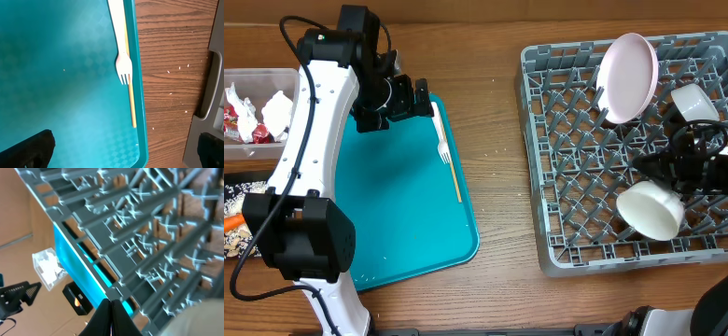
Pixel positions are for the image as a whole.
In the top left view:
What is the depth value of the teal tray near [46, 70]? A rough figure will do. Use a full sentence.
The teal tray near [46, 70] has a depth from the camera of 229 mm.
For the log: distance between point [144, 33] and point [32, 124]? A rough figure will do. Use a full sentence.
The direct distance between point [144, 33] and point [32, 124] works out to 232 mm.
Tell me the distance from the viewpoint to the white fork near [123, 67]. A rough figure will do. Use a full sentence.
In camera coordinates, the white fork near [123, 67] has a depth of 242 mm.
